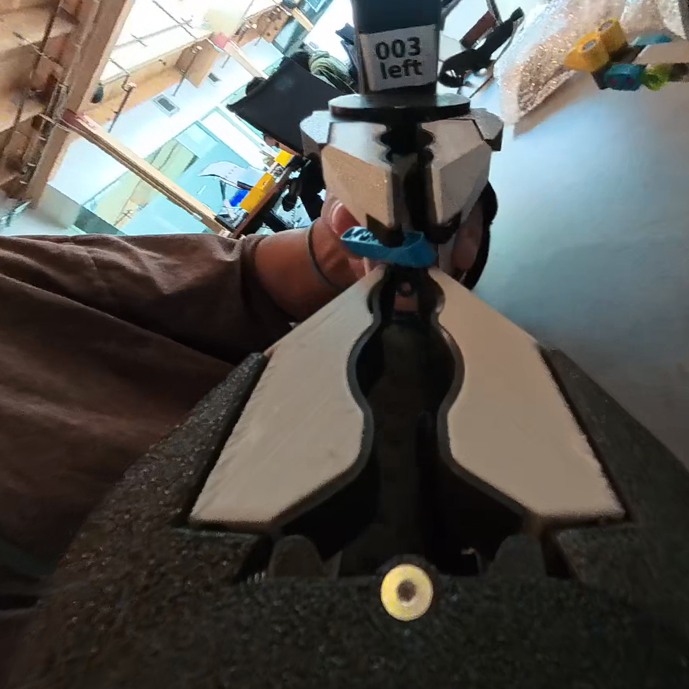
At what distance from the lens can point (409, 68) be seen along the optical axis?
0.735 feet

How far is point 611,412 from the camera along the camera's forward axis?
75 millimetres

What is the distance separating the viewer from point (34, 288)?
0.376m

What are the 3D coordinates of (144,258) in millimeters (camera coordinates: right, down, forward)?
(-180, -84, 441)

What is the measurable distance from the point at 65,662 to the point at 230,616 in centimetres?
1.9

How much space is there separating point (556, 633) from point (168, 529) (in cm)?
5.3

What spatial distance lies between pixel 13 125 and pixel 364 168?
6.709m

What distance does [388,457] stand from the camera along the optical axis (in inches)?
9.19

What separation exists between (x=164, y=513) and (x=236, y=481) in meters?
0.010

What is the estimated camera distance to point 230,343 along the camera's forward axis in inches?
17.67

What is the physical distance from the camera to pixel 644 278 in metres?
0.184

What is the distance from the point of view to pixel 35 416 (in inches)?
12.83

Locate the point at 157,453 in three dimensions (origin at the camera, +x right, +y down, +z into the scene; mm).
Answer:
(-30, 17, 80)

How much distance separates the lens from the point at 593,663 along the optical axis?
4.5 centimetres

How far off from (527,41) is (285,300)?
360 millimetres

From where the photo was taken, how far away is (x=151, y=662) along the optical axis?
0.172 ft

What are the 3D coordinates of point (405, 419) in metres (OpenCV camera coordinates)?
(0.036, 0.040, 0.243)
